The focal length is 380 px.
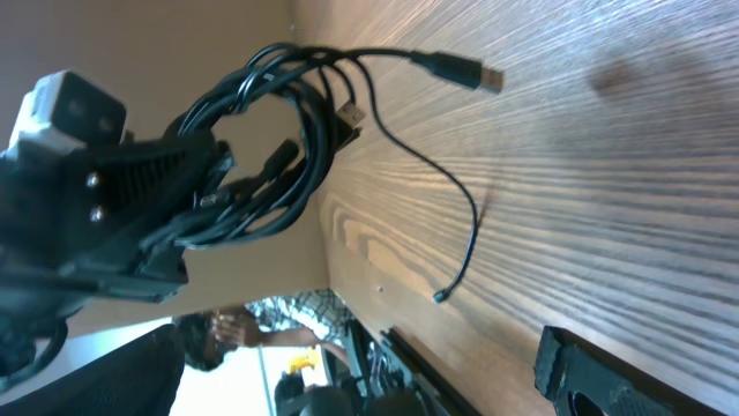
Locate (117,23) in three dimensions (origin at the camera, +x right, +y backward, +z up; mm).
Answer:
(-493, -735, 364)

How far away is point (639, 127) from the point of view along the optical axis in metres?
0.165

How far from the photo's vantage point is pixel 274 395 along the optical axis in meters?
2.346

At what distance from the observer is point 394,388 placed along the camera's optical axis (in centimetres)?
43.3

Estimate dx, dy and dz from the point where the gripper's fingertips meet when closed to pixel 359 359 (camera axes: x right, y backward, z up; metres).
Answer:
(-0.019, -1.103, -0.454)

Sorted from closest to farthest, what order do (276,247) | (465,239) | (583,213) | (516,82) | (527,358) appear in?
(583,213) < (516,82) < (527,358) < (465,239) < (276,247)

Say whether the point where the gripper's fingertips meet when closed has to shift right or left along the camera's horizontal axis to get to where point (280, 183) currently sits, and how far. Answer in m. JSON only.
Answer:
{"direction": "left", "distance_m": 0.036}

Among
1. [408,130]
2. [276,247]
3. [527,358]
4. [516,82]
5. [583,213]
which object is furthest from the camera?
[276,247]

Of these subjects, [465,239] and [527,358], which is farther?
[465,239]

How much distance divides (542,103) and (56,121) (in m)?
0.273

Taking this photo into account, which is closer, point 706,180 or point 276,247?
point 706,180

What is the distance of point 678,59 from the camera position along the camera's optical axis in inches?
5.79

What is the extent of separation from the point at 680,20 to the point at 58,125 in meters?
0.301

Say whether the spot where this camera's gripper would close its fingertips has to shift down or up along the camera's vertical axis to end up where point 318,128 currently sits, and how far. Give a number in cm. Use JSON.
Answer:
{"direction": "up", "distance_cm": 6.9}

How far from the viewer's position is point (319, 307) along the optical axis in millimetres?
1255

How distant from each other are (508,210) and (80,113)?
27.6 cm

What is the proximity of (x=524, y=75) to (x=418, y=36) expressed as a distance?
5.48 inches

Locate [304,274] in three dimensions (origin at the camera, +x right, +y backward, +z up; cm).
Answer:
(-14.6, -89.3, -16.0)

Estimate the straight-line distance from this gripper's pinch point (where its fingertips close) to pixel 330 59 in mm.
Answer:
130

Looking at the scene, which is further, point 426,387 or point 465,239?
point 426,387

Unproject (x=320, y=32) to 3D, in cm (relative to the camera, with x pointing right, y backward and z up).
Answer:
(-7.6, -62.6, 29.3)

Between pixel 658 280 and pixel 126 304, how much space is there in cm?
89.6

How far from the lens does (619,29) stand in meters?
0.166

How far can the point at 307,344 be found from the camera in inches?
51.73

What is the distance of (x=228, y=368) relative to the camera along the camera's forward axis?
2466 mm

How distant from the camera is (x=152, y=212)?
0.567 ft

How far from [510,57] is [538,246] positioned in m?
0.119
